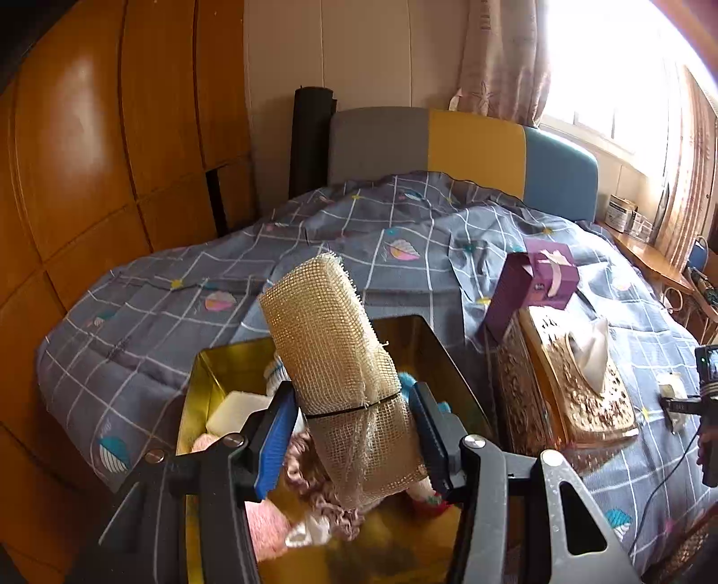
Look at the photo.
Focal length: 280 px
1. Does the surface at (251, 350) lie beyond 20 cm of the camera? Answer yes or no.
yes
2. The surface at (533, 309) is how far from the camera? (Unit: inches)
9.9 in
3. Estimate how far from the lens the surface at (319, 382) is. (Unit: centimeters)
10.3 cm
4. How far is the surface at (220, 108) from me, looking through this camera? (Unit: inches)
34.1 in
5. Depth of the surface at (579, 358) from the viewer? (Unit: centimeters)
18.3 cm
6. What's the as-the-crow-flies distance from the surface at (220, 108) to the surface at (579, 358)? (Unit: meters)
1.414 m
